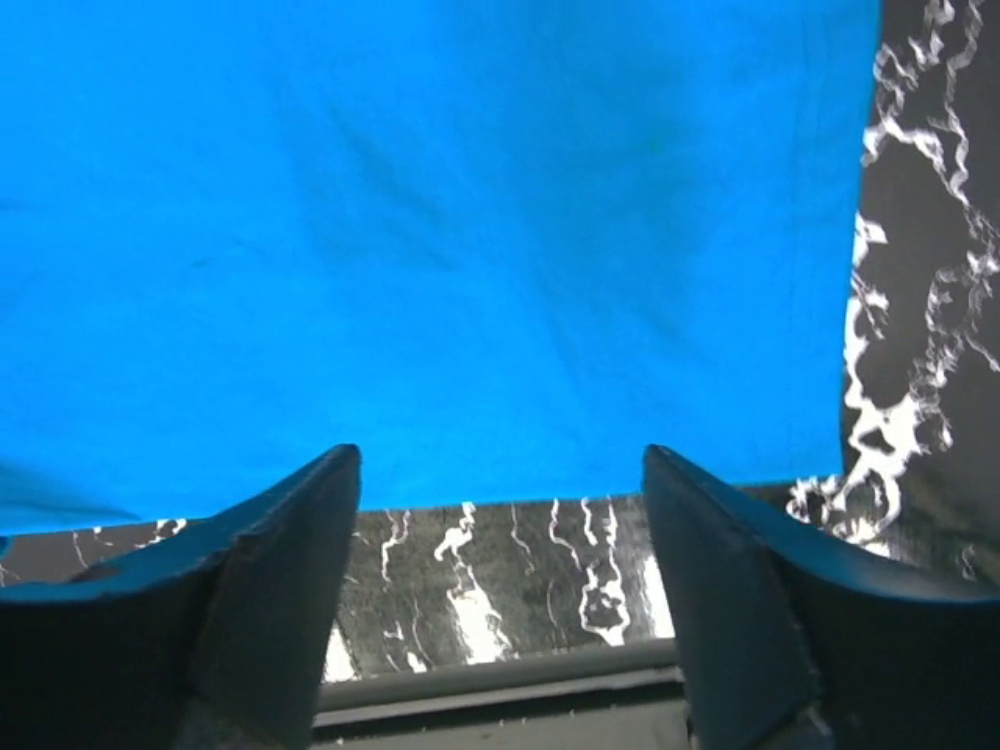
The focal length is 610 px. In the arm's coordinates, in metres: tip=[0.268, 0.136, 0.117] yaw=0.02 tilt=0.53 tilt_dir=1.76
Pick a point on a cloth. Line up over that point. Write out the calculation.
Cloth: pixel (502, 246)
Where the gripper would land: (528, 339)
Gap right in the image ≈ -0.010 m
Gap up in the image ≈ 0.037 m
Image right, in the arm's axes = (cos(yaw), sin(yaw)) = (cos(0.02), sin(0.02)) = (1.000, 0.020)
Image up, in the arm's axes = (-sin(yaw), cos(yaw)) = (-0.020, 1.000)
Move = gap right × image right + gap up × image up = -0.010 × (1.000, 0.020) + 0.037 × (-0.020, 1.000) = (-0.011, 0.037) m
New position = tip + move = (0.268, 0.136) + (-0.011, 0.037) = (0.257, 0.173) m
Length of the move = √((-0.011)² + 0.037²) = 0.039 m
Already lined up (within 0.02 m)? 0.039 ≥ 0.02, so no
